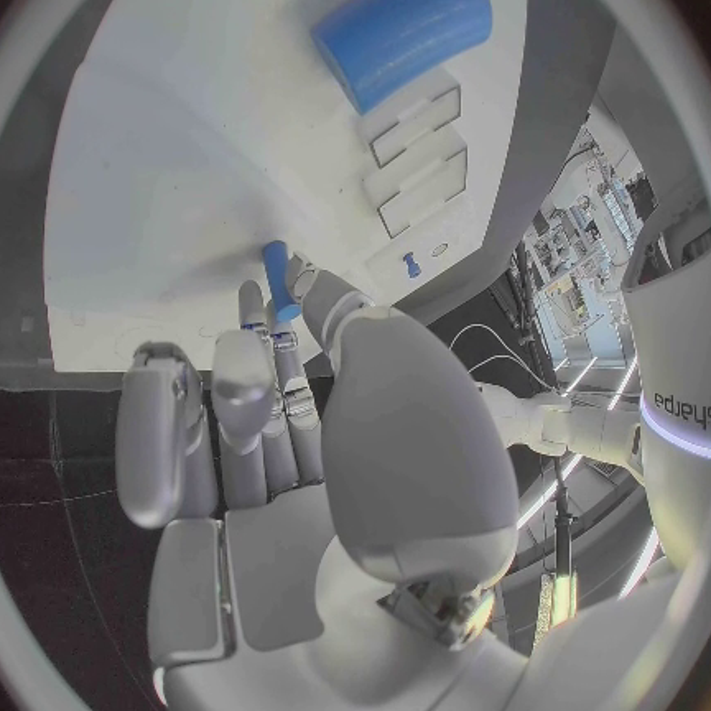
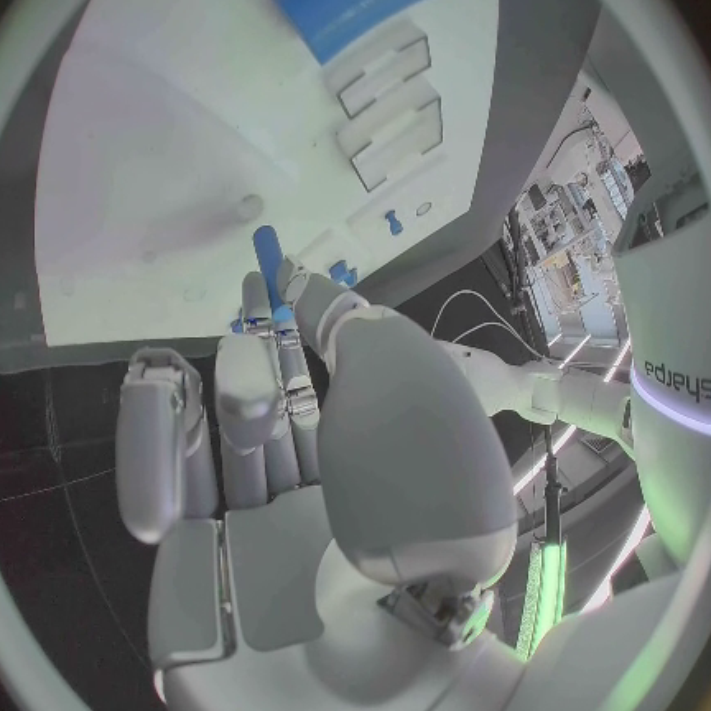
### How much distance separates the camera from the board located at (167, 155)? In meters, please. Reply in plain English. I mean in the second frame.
It's roughly 0.069 m from the lens.

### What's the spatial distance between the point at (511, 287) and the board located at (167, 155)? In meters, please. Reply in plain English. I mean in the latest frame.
~0.864 m

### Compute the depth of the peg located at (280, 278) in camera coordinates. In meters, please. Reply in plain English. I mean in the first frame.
Looks like 0.118 m.

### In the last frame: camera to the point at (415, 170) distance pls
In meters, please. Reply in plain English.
0.175 m or so.

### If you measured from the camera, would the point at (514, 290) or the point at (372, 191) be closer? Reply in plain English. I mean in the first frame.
The point at (372, 191) is nearer the lens.

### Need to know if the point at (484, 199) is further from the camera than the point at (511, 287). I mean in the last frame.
nope

